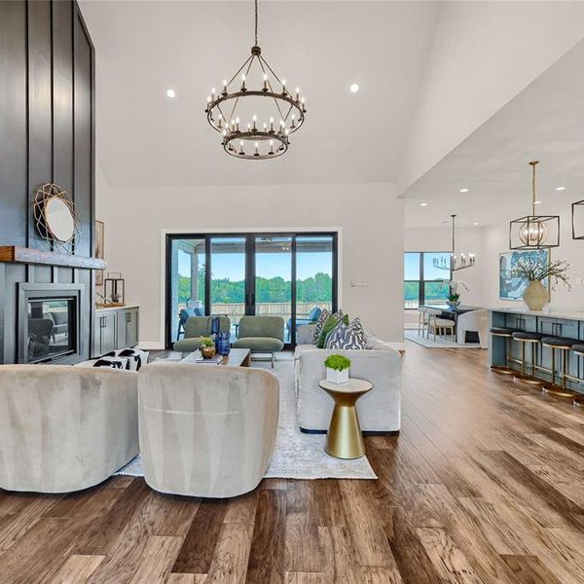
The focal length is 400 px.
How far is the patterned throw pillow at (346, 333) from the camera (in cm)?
348.4
